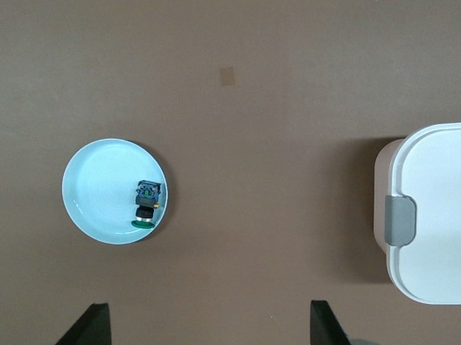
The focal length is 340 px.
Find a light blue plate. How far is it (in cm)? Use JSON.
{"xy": [103, 174], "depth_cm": 59.6}
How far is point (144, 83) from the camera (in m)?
0.574
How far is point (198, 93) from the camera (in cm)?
57.2
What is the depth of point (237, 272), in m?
0.612
